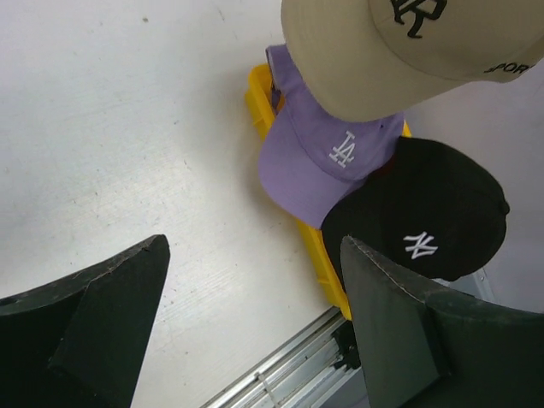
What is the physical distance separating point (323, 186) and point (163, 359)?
0.29 metres

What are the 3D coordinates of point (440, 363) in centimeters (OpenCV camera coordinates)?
(3.2, 3.0, 6.4)

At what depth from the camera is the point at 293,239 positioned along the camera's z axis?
505mm

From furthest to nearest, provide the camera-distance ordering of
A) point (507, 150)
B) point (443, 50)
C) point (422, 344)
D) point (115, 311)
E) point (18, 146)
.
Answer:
point (507, 150) → point (18, 146) → point (443, 50) → point (115, 311) → point (422, 344)

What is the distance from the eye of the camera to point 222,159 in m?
0.47

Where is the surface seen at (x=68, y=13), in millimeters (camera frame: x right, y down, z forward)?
(-245, -229, 395)

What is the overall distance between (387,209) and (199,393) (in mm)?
330

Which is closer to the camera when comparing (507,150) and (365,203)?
(365,203)

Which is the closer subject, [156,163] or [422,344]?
[422,344]

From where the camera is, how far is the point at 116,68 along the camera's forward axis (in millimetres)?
414

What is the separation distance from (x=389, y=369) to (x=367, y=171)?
0.38m

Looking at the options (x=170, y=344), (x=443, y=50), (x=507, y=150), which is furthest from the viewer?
(x=507, y=150)

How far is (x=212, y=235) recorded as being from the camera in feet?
1.47

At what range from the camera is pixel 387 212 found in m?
0.42

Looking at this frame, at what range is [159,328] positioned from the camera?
403mm

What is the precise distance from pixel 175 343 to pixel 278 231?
20.3 centimetres

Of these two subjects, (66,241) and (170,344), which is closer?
(66,241)

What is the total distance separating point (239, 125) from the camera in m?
0.48

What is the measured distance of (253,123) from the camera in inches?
19.34

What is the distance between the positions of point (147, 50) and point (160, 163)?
0.15 meters

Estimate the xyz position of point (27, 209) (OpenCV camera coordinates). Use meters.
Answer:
(-0.265, 0.005, 0.355)

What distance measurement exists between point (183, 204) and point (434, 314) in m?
0.40

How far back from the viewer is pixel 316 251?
18.70 inches
